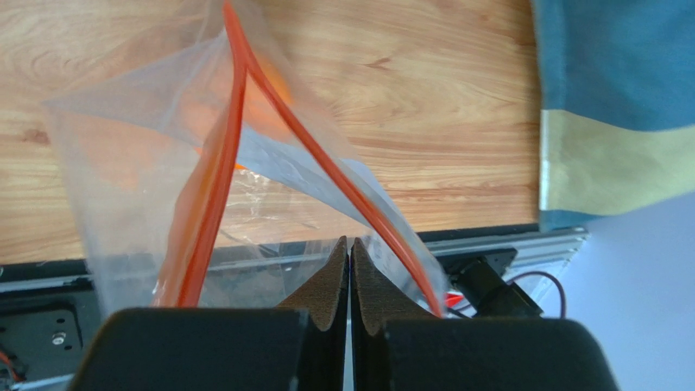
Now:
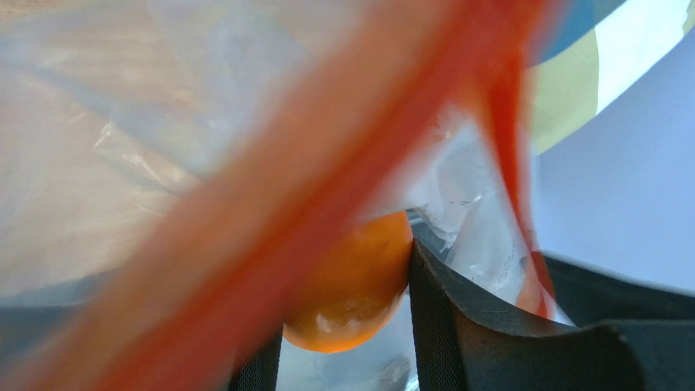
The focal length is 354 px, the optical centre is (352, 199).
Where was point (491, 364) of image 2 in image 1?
on the gripper
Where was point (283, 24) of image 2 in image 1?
[433, 41]
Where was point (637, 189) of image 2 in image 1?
out of view
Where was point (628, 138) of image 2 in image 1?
out of view
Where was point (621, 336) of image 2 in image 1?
on the gripper
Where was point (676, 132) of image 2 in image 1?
out of view
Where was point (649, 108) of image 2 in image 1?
out of view
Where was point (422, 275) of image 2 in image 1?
on the gripper
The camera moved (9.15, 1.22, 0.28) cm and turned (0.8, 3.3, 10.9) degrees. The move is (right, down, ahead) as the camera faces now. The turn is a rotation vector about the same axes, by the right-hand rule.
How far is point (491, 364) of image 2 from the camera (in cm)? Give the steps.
Same point in image 1: it moves with the camera, so can't triangulate
Depth by eye ≈ 6.1 cm
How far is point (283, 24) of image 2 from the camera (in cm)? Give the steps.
Same point in image 1: (433, 41)
Lens distortion: small
Corrected for the turn = (433, 41) rotated by (-0.8, -3.3, -10.9) degrees = (381, 38)
Shift in x = 381 − 283 = 98 px
Pixels from centre = 381 − 352 = 29 px
Depth = (focal length × move right − pixels from centre × move ahead) ÷ shift = (354 × 9.15 − 29 × 0.28) ÷ 98 = (3239.1 − 8.12) ÷ 98 = 3230.98 ÷ 98 = 33.0 cm
